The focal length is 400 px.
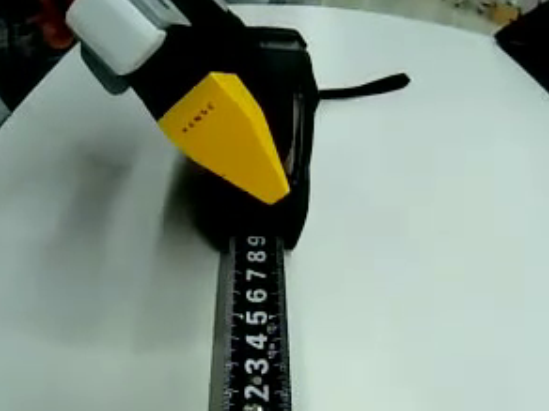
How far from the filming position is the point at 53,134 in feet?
0.80

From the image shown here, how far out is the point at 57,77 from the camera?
314 millimetres

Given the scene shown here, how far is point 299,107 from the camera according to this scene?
15.2 cm

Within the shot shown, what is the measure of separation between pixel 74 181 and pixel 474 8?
422.7 cm

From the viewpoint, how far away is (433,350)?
0.489ft

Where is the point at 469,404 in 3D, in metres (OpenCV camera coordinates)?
(0.079, 0.078, 0.132)

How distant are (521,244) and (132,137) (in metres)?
0.25

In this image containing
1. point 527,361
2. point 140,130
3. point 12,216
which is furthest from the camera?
point 140,130

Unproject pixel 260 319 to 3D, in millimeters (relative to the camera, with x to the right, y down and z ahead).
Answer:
(-5, 40, 136)

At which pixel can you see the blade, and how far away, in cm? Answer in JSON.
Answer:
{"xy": [254, 340], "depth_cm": 13.0}

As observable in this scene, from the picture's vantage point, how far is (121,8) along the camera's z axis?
115 millimetres

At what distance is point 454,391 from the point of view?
0.14 m

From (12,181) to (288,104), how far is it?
0.18 metres

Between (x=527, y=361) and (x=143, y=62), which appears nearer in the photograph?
(x=143, y=62)

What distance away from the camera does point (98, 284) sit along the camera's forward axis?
0.528 feet

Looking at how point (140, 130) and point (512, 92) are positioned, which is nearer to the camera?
point (140, 130)

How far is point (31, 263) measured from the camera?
0.17 metres

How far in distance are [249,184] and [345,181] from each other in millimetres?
91
